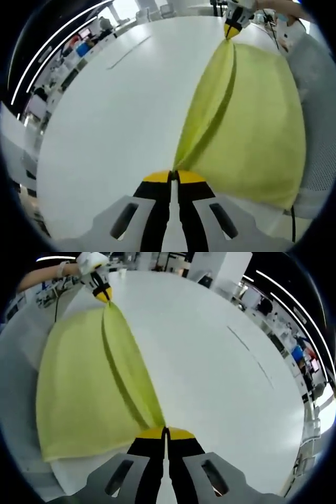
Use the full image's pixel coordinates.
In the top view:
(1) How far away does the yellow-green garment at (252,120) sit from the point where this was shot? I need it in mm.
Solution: Roughly 122 mm.
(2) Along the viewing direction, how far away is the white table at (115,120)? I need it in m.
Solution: Roughly 0.201 m.
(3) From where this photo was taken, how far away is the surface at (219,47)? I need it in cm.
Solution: Roughly 22.7 cm.
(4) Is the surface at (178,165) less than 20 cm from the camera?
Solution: Yes.
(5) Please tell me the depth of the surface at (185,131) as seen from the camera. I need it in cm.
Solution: Roughly 14.4 cm.
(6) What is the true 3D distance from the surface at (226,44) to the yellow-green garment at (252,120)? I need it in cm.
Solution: Roughly 23.6 cm.
